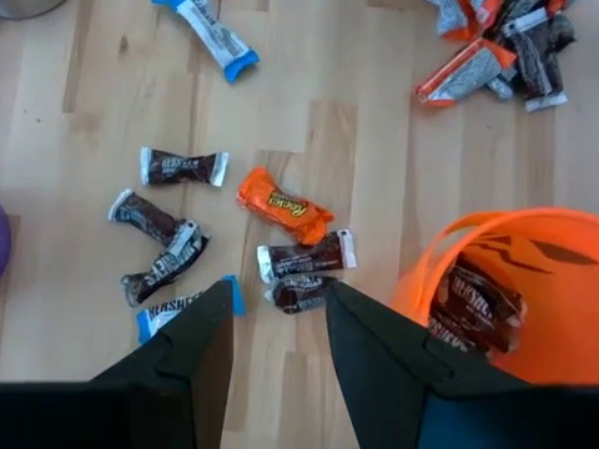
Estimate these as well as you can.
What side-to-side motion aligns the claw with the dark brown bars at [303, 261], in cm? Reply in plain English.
The lateral move that lines the hand up with the dark brown bars at [303, 261] is 3.7 cm right.
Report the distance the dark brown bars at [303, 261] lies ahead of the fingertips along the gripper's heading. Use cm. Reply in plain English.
Looking down the gripper's axis, the fingertips are behind the dark brown bars at [303, 261] by 20.2 cm.
